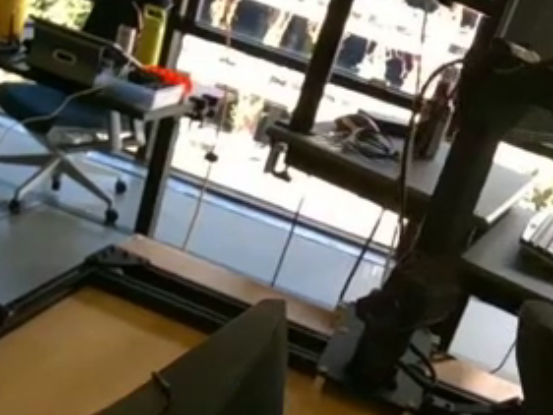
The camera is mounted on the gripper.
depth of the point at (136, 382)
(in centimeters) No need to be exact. ~65 centimeters
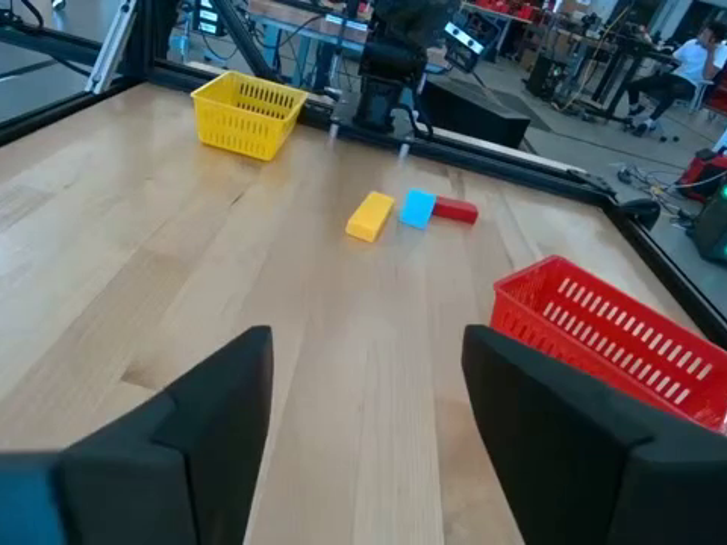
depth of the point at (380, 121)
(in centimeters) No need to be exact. ~72 centimeters
